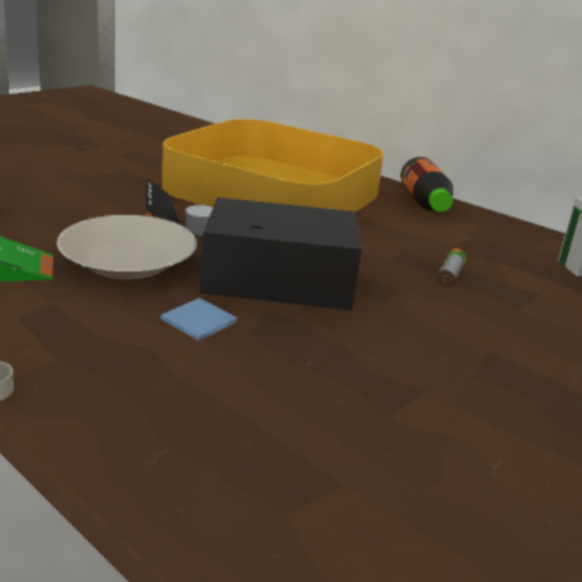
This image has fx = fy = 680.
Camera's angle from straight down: 62°
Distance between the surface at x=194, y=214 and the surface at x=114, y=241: 107 millimetres
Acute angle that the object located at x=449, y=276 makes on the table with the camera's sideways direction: 67°
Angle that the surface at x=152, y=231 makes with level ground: 36°
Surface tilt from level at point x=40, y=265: 23°
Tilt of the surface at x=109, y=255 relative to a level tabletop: 0°
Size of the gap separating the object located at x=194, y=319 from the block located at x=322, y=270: 18 millimetres
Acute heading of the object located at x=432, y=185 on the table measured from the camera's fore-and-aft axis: 9°
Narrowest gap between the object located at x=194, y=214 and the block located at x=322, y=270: 50 millimetres
